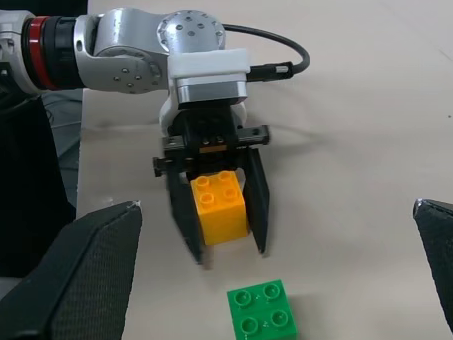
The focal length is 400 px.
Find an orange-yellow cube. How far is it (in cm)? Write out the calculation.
Location: (218, 195)
Edges: (213, 175), (228, 240)
Apparent size = √((228 - 213)² + (240 - 175)²) = 67 px
Real size ≈ 4.6 cm
Distance = focal length × real size / apparent size = 400 × 4.6 / 67 = 27.5 cm
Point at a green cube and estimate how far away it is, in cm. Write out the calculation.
Location: (264, 327)
Edges: (234, 331), (292, 317)
Apparent size = √((292 - 234)² + (331 - 317)²) = 60 px
Real size ≈ 2.9 cm
Distance = focal length × real size / apparent size = 400 × 2.9 / 60 = 19.3 cm
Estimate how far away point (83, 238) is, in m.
0.07
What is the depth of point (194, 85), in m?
0.23
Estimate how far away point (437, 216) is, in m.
0.09
